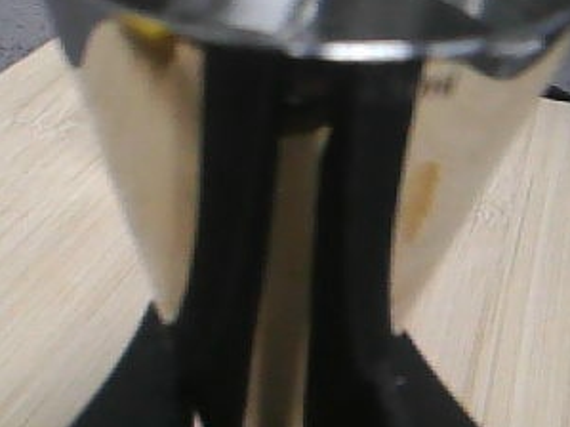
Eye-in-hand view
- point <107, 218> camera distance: 23.5cm
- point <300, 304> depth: 7.7cm
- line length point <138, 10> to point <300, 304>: 3.8cm
